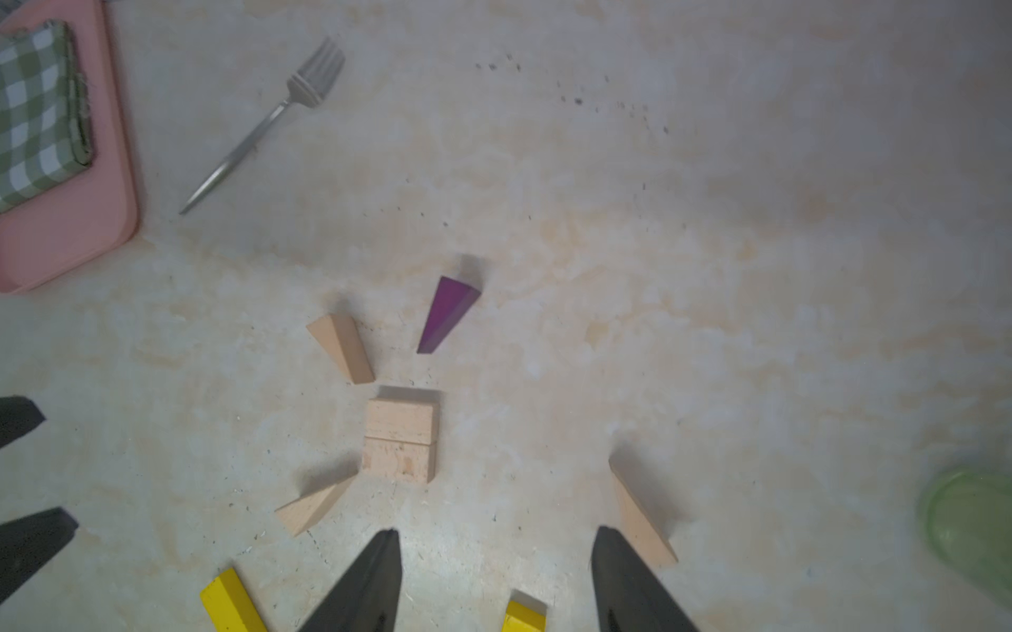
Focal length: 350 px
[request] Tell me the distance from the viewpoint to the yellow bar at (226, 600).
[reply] 32.3 centimeters
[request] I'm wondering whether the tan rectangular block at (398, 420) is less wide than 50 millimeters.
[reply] yes
